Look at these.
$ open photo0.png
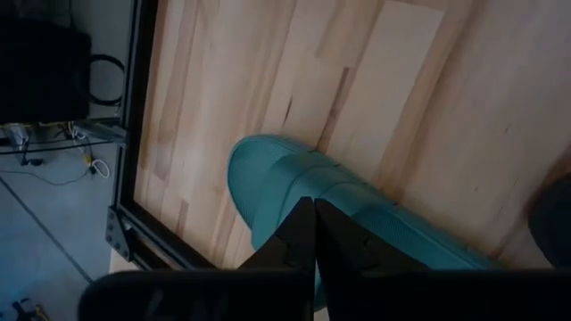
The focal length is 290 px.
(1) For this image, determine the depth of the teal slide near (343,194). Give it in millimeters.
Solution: 191
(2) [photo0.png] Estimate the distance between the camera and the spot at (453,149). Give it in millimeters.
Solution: 196
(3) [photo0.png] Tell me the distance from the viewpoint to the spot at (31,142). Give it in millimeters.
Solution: 2403
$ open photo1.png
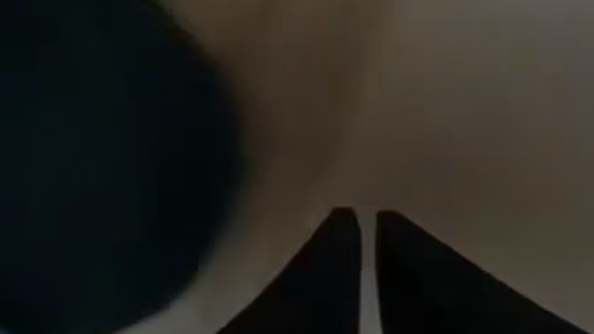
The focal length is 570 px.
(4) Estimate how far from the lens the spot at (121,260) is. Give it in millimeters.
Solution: 132
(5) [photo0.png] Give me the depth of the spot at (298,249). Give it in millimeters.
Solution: 66
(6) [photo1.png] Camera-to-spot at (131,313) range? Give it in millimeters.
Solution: 134
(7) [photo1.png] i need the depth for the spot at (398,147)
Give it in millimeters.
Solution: 108
